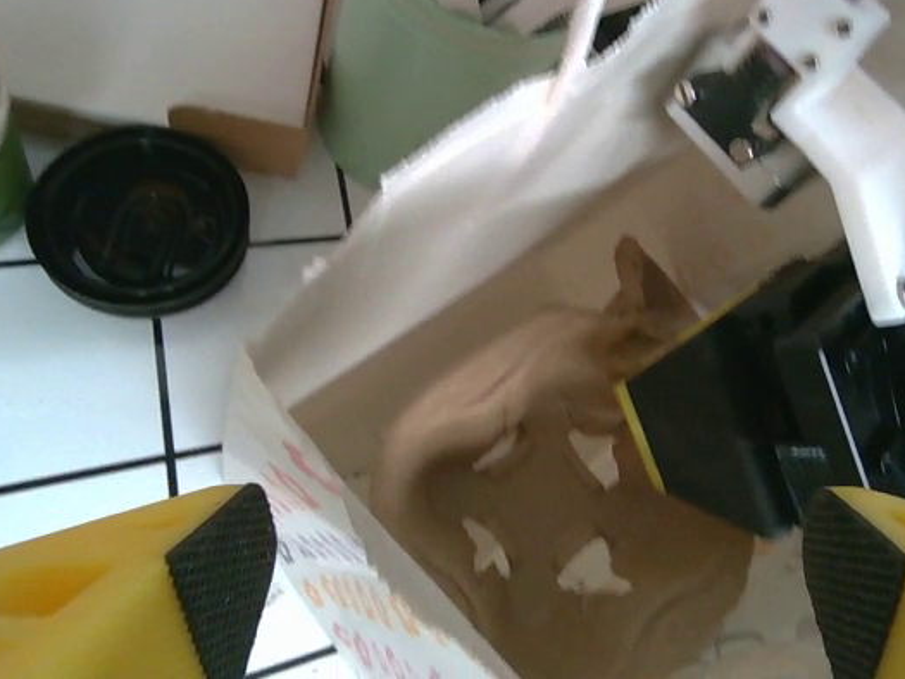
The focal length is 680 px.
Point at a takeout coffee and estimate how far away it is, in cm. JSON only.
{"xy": [137, 218], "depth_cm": 31.8}
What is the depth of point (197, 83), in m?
0.343
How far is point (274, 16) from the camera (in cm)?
37.3
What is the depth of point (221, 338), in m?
0.336
